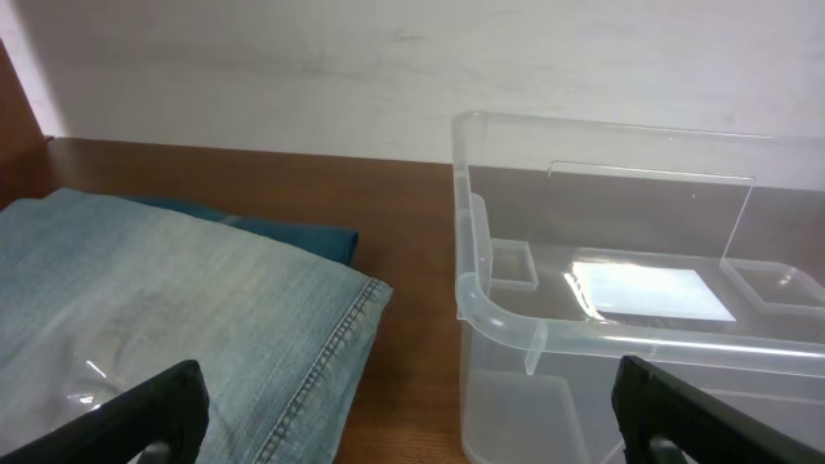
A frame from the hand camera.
the jeans @ x=169, y=324 depth (from camera) = 0.229 m
the jeans @ x=169, y=324 left/right of gripper = Left
